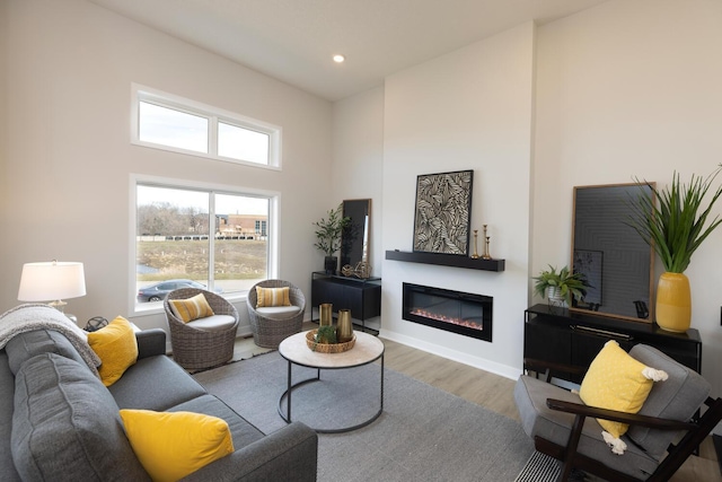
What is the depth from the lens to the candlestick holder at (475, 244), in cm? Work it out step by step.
Opposite edges: (475, 229), (475, 258)
Physical size across the view ≈ 33.1 cm
Size in the image = 258 − 229 = 29 px
Focal length ≈ 320 px
Distance = focal length × physical size / size in the image = 320 × 33.1 / 29 = 365.2 cm
